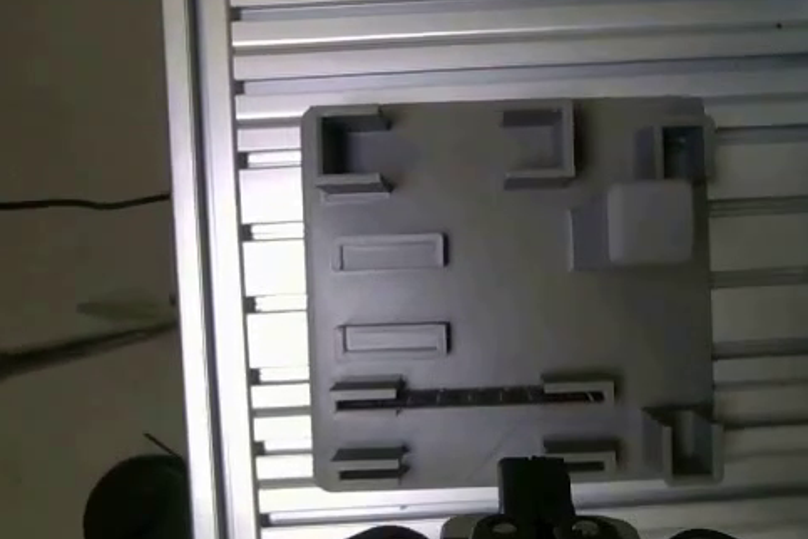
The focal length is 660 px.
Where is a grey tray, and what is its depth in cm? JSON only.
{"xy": [494, 189], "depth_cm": 35.3}
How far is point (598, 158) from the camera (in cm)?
35.5
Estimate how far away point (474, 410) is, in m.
0.354
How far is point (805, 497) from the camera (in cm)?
36.6
